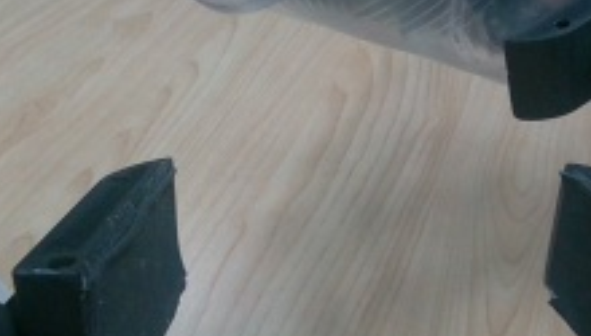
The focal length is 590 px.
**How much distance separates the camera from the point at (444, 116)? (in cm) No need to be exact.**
about 37 cm

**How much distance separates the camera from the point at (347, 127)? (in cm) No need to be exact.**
about 35 cm

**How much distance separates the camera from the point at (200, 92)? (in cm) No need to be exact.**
about 38 cm

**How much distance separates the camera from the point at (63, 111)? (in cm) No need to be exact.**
about 36 cm

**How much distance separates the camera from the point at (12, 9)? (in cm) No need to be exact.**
about 45 cm

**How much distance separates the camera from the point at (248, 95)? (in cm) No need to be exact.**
about 38 cm

